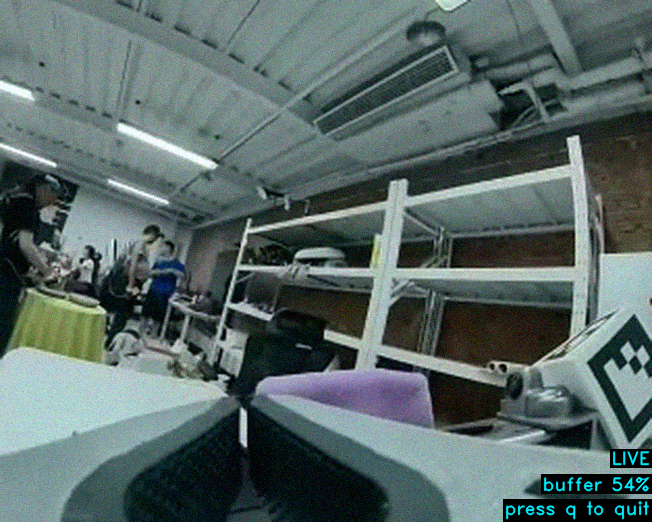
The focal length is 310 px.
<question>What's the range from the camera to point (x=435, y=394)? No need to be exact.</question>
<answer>~7ft.</answer>
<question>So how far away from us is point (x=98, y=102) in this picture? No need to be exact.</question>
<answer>~10ft.</answer>
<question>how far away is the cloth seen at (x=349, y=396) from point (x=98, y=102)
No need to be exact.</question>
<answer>~14ft.</answer>
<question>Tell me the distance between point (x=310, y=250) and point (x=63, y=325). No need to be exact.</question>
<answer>~6ft.</answer>
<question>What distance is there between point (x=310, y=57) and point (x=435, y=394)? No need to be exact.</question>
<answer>~8ft.</answer>
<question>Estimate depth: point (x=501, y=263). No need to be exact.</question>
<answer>~7ft.</answer>
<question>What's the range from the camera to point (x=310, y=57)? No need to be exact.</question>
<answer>~7ft.</answer>
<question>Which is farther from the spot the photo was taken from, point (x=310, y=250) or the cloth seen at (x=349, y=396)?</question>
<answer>Point (x=310, y=250).</answer>
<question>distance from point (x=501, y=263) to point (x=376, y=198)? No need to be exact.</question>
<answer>~4ft.</answer>
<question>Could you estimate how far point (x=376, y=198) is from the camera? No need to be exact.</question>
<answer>~10ft.</answer>
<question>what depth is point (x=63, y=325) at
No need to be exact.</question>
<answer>~5ft.</answer>
